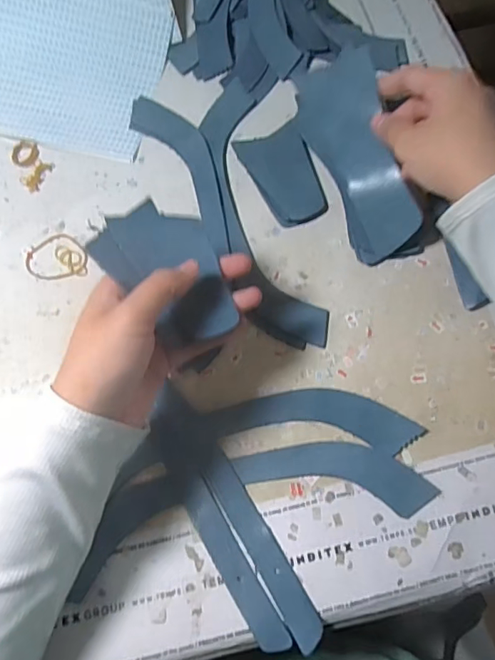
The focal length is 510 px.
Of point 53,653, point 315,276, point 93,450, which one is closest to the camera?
point 93,450

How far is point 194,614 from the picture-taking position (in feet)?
0.989

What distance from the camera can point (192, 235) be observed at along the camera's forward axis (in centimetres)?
31.0

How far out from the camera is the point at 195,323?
285mm

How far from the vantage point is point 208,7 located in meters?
0.456

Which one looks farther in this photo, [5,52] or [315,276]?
[5,52]

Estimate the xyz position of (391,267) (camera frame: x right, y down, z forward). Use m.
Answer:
(0.109, -0.047, 0.382)

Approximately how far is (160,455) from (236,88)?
0.320 meters

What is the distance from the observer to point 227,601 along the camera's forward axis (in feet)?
0.993

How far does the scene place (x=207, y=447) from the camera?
0.334 meters

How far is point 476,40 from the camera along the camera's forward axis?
63.06 inches

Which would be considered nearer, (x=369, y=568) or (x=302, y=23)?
(x=369, y=568)

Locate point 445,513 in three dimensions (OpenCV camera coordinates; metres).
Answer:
(0.124, 0.115, 0.317)

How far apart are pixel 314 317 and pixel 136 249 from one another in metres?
0.141

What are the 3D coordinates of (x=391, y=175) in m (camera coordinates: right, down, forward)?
(0.100, -0.107, 0.352)

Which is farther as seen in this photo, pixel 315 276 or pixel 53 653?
pixel 315 276

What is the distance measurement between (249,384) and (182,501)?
8.9cm

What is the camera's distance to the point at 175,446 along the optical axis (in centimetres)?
33.4

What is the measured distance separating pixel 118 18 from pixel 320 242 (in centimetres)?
27.3

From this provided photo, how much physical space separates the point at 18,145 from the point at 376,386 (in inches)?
13.87

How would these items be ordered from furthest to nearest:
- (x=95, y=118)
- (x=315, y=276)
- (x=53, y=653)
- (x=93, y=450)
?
(x=95, y=118) → (x=315, y=276) → (x=53, y=653) → (x=93, y=450)

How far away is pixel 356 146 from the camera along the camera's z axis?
1.203ft

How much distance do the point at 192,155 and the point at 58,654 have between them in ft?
1.195
